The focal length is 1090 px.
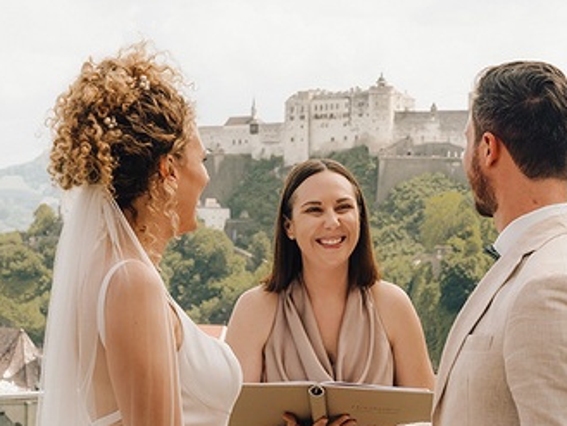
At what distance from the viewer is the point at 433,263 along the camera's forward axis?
5295 centimetres

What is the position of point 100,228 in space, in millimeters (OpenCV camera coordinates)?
(-268, 23, 1582)

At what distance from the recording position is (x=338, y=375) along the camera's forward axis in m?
2.22

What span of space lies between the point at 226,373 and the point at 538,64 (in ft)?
2.13

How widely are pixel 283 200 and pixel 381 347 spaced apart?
0.38m

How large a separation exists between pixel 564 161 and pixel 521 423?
14.6 inches

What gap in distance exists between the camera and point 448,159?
204 ft

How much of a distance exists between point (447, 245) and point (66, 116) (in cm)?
5210

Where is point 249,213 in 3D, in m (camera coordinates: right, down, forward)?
(-2.02, 0.02, 63.30)

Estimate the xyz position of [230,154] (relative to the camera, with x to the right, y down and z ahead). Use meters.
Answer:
(-3.33, -3.61, 67.64)

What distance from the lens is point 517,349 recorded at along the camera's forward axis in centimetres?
135

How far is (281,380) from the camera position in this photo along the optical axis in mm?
2218

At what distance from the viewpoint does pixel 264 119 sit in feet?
232

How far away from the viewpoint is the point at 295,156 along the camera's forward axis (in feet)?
220

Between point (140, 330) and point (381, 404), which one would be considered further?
point (381, 404)

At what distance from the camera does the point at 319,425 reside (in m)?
2.03

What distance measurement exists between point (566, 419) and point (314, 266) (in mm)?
1014

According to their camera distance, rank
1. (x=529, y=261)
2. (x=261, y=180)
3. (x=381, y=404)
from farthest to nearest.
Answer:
(x=261, y=180), (x=381, y=404), (x=529, y=261)

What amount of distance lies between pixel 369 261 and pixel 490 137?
0.85 m

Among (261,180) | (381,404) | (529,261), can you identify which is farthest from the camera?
(261,180)

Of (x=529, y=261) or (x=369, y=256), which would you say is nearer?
(x=529, y=261)

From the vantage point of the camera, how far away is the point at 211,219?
62.5 meters
